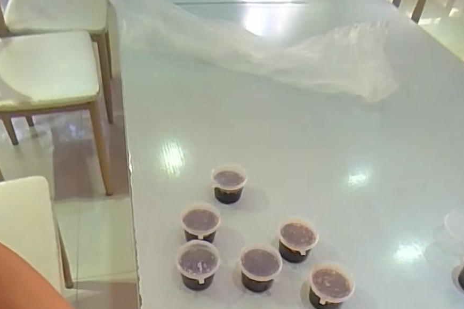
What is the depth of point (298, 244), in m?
0.416
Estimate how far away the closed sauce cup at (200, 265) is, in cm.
40.6
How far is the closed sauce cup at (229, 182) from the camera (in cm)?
48.7
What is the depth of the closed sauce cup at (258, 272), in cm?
40.9
